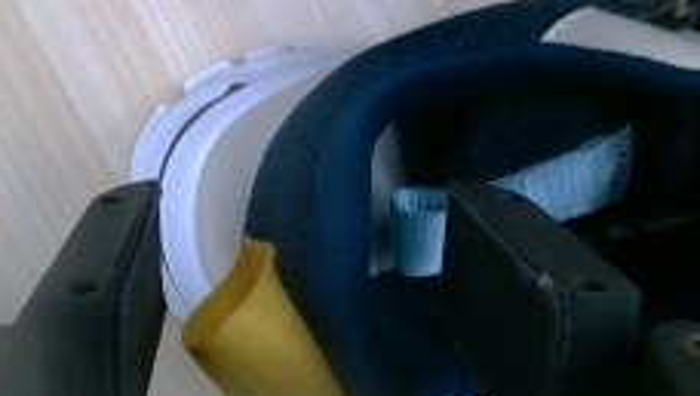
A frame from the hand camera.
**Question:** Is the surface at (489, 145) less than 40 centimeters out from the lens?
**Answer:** Yes

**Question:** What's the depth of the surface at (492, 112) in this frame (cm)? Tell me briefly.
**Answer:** I'd estimate 14.8 centimeters.

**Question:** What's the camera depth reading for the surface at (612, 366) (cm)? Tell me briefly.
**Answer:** That's 7.7 centimeters.

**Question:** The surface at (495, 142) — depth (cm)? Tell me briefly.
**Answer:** It's 15.2 centimeters away.

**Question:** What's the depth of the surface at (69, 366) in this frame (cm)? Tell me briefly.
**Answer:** The depth is 6.9 centimeters.

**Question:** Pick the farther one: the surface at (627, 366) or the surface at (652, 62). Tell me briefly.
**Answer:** My answer is the surface at (652, 62).

